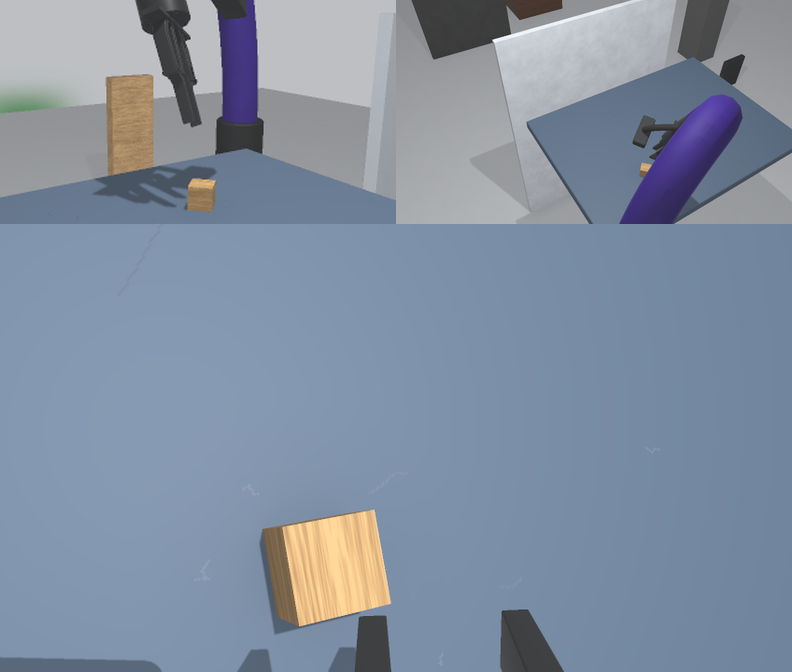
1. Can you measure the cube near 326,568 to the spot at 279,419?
5.3 centimeters
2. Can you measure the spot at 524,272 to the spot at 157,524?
15.7 centimeters
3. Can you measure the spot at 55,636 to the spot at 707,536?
23.3 centimeters
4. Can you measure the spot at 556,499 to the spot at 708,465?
7.5 centimeters
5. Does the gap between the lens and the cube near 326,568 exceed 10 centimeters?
yes
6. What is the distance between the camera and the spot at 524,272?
26.1 centimeters
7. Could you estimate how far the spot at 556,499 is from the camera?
25.4 centimeters
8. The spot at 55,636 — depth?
18.9 centimeters
